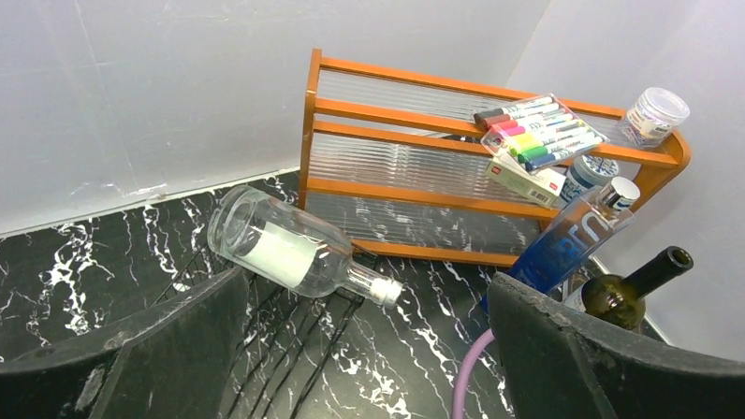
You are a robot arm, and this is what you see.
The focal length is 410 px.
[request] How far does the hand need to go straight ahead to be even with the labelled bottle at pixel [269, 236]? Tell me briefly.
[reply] Roughly 22.0 cm ahead of the tips.
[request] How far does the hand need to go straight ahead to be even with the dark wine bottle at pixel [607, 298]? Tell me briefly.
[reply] Roughly 16.4 cm ahead of the tips.
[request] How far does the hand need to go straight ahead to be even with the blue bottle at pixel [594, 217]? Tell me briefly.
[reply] Roughly 22.4 cm ahead of the tips.
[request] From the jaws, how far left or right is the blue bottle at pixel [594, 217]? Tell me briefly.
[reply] It comes to 26.0 cm right.
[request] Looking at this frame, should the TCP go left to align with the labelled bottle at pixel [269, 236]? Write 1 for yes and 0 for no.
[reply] 1
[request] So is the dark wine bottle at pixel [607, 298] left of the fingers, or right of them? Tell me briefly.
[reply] Right.
